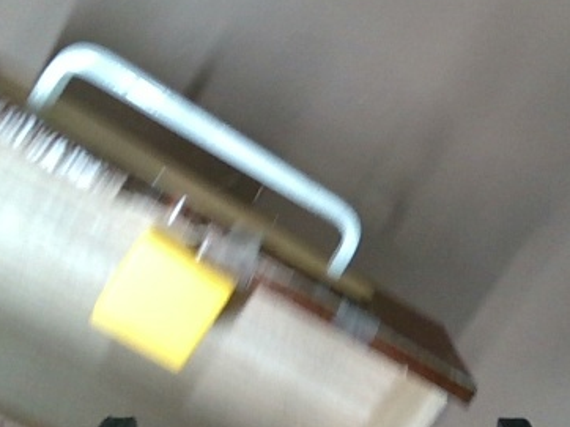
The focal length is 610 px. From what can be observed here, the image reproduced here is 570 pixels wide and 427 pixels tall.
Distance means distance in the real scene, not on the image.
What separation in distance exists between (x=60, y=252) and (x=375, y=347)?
0.176 m

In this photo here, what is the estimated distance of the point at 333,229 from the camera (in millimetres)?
457

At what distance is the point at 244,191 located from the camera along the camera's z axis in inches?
17.83

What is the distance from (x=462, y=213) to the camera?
1.469ft

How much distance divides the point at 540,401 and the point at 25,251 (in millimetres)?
396

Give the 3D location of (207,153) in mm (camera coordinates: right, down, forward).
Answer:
(-55, -43, 448)

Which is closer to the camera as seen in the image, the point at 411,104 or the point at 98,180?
the point at 98,180

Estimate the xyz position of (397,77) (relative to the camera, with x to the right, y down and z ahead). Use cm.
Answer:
(8.0, -9.6, 42.7)

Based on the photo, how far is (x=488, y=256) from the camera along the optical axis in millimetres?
454

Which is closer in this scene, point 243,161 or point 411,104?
point 243,161

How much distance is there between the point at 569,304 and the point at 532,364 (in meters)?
0.057

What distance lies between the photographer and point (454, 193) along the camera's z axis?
44.4 cm

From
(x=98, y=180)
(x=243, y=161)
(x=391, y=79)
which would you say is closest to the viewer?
(x=98, y=180)

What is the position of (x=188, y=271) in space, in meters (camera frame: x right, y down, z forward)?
(-0.045, 0.027, 0.293)

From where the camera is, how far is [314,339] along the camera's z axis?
346 mm

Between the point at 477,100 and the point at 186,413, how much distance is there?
28.4 centimetres

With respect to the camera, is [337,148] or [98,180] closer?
[98,180]

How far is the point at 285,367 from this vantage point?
13.74 inches

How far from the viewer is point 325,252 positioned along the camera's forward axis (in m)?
0.461

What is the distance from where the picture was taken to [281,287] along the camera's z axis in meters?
0.272

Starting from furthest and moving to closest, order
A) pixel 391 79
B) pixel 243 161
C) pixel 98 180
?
pixel 391 79 > pixel 243 161 > pixel 98 180

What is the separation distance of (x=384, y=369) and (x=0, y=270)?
0.216m

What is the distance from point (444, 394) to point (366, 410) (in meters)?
0.086
